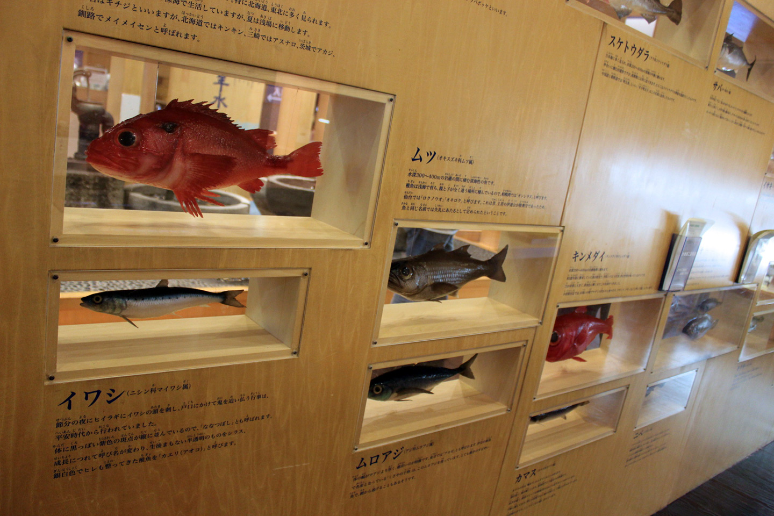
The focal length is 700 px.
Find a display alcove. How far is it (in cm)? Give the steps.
Pixel: (250, 107)
Endpoints: (57, 133), (380, 170)
Span in the image = √((380 - 57)² + (170 - 133)²) = 325 px
True span ≈ 40.3 cm
Depth = focal length × true span / span in the image = 700 × 40.3 / 325 = 86.8 cm
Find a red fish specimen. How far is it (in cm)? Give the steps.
Pixel: (195, 152)
Endpoints: (88, 148), (318, 162)
Span in the image = √((318 - 88)² + (162 - 148)²) = 230 px
True span ≈ 26.8 cm
Depth = focal length × true span / span in the image = 700 × 26.8 / 230 = 81.6 cm
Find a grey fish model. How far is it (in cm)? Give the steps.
Pixel: (155, 301)
Endpoints: (80, 304), (243, 290)
Span in the image = √((243 - 80)² + (304 - 290)²) = 164 px
True span ≈ 20.0 cm
Depth = focal length × true span / span in the image = 700 × 20.0 / 164 = 85.4 cm
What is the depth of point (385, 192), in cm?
95.1
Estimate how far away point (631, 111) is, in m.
1.227
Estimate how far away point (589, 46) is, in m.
1.119
